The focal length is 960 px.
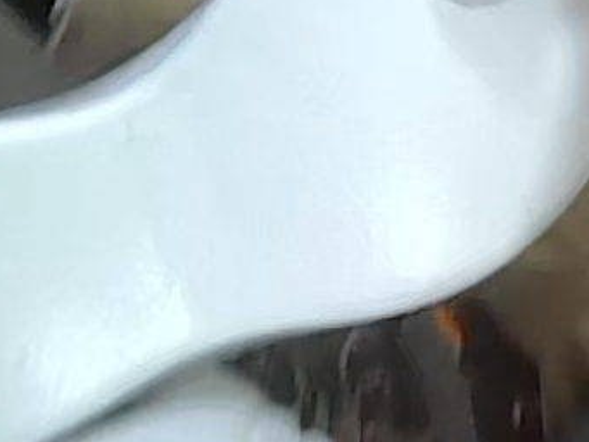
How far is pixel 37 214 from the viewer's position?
263 millimetres

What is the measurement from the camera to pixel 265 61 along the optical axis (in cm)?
26.6

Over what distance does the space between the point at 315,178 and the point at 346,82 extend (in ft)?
0.094

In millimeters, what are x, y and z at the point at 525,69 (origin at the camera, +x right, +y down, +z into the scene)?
(68, -44, 279)

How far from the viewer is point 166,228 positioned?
0.267 meters

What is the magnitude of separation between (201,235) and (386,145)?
0.190 feet

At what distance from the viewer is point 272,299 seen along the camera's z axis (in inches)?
10.73

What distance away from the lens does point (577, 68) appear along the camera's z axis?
285mm

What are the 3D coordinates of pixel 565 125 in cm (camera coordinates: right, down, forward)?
(8.1, -2.9, 28.5)

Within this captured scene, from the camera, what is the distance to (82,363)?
0.268m

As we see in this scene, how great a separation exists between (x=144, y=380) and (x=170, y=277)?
0.032 m

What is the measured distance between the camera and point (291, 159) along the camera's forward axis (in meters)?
0.270

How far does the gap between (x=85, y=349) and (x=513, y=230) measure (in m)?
0.126

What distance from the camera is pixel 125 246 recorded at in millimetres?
266

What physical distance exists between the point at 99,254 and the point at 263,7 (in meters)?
0.081

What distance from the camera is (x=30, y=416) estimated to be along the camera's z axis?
0.267 m

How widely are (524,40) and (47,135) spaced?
0.138 metres

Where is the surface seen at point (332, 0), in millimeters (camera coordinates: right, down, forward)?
(11, -61, 264)
